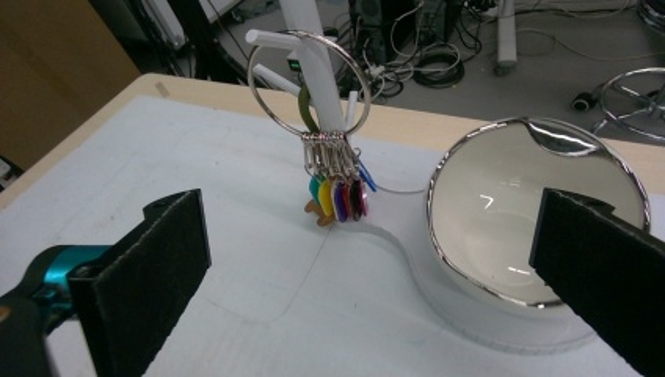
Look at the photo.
<question>Any white stand in view? Reply YES or NO.</question>
<answer>YES.</answer>
<question>Along the viewing direction, how far away is pixel [510, 76]?</question>
<answer>Roughly 137.6 cm.</answer>
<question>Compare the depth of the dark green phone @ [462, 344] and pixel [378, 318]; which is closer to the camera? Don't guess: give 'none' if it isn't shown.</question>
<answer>none</answer>
